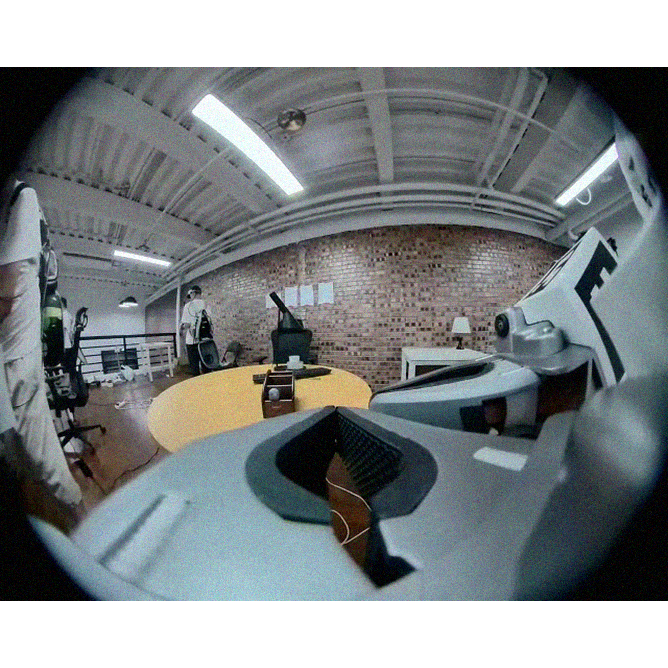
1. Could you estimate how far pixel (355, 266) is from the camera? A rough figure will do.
Around 2.0 m
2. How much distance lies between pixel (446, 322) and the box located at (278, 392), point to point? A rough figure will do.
Around 2.0 m
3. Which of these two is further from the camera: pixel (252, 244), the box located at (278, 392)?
Pixel (252, 244)
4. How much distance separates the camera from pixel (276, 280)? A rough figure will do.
Around 2.4 m
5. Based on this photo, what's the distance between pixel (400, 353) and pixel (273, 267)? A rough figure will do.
Around 2.3 m
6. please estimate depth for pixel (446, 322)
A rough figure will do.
Around 1.7 m
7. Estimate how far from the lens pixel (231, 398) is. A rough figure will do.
Around 0.6 m
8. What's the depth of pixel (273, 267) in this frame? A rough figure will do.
Around 2.4 m
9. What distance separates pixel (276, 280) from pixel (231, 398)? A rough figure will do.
Around 2.2 m
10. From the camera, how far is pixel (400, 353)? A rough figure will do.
Around 1.9 m
